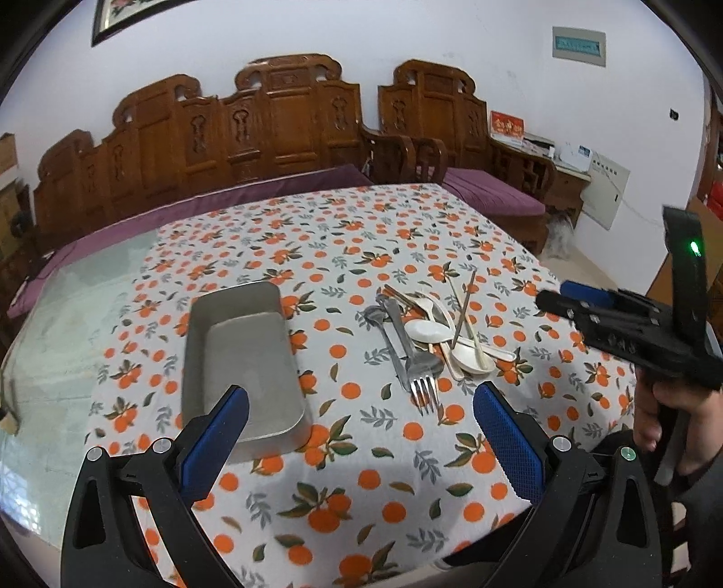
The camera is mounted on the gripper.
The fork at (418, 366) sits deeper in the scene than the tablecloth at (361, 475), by 3.2 in.
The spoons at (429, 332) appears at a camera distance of 13.3 in.
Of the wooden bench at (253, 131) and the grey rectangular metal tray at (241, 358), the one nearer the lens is the grey rectangular metal tray.
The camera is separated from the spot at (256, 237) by 21.3 in.
